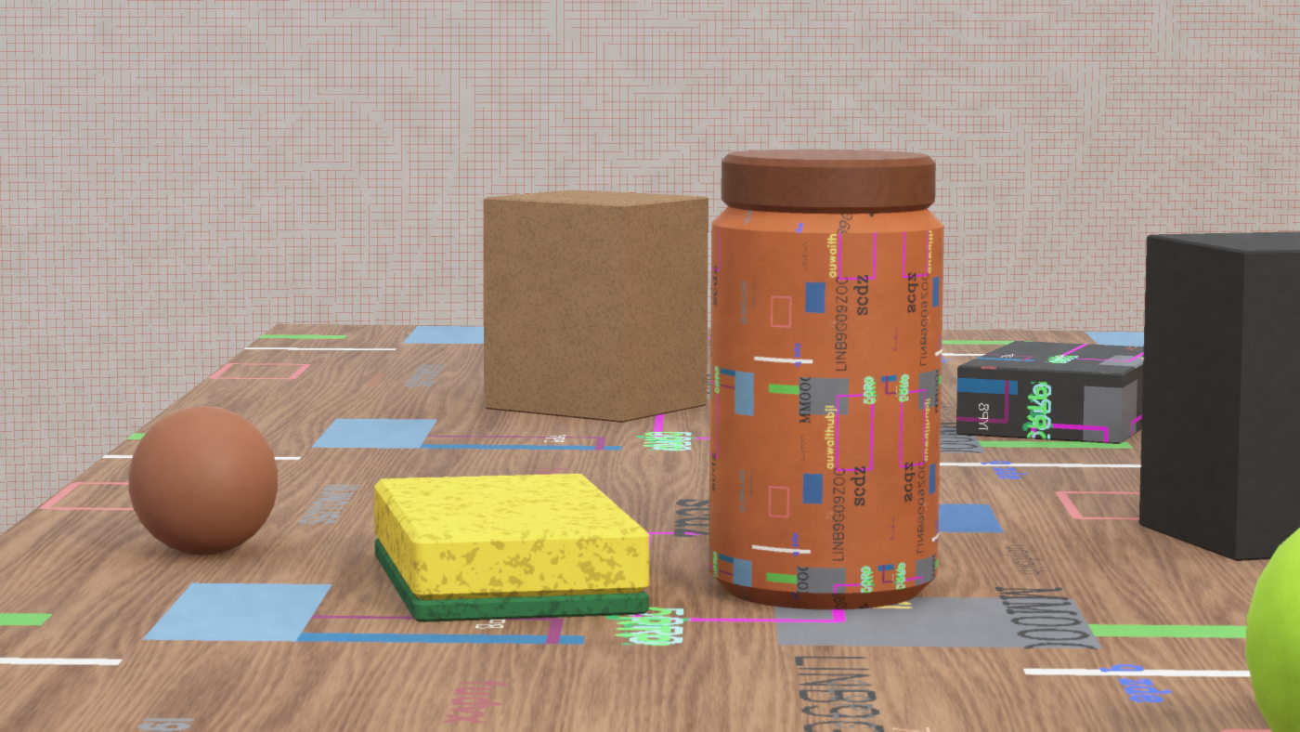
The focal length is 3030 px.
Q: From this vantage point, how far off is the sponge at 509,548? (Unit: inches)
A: approx. 33.0 inches
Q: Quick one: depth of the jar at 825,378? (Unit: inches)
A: approx. 33.2 inches
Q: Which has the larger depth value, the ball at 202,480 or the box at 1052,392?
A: the box
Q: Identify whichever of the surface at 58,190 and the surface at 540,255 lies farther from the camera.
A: the surface at 58,190
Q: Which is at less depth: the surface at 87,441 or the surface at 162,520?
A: the surface at 162,520
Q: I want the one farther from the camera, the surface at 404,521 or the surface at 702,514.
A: the surface at 702,514
